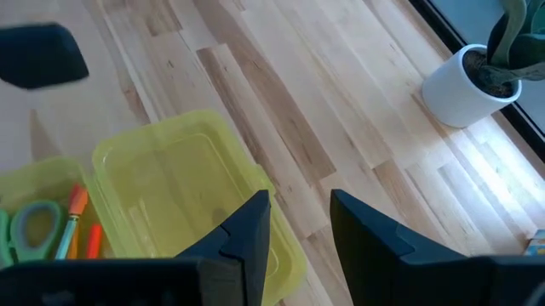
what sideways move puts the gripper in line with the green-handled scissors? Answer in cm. left: 25.0
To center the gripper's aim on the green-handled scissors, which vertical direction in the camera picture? down
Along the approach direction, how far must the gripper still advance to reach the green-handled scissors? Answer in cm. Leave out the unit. 10.8
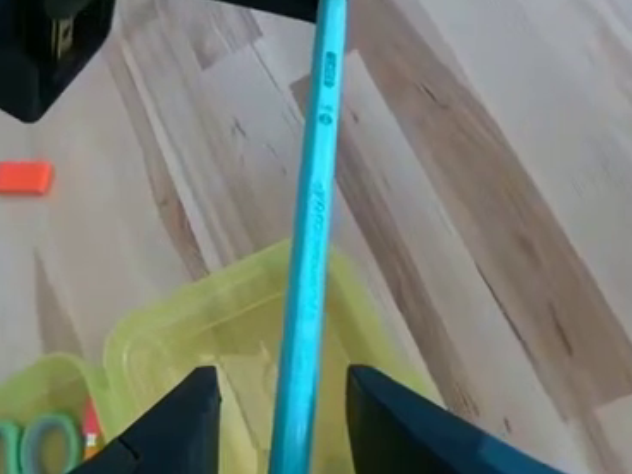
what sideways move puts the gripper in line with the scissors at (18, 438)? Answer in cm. left: 14.7
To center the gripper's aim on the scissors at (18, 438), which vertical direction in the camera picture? down
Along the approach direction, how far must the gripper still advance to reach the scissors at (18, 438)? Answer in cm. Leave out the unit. 19.3
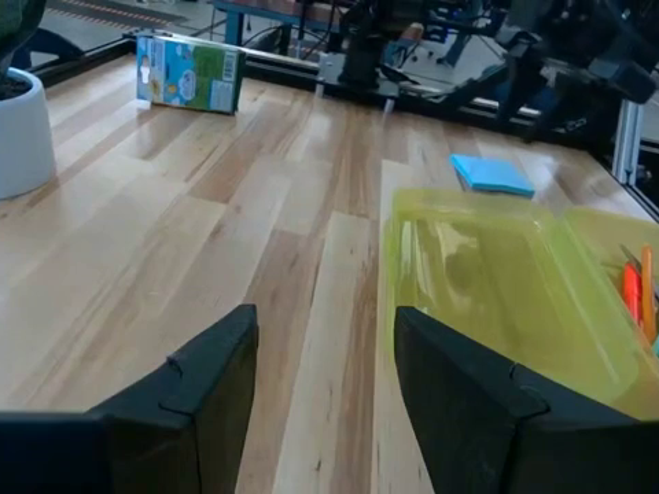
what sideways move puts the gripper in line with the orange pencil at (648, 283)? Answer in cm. right: 26.7
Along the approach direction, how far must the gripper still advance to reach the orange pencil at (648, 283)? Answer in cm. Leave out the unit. 21.8
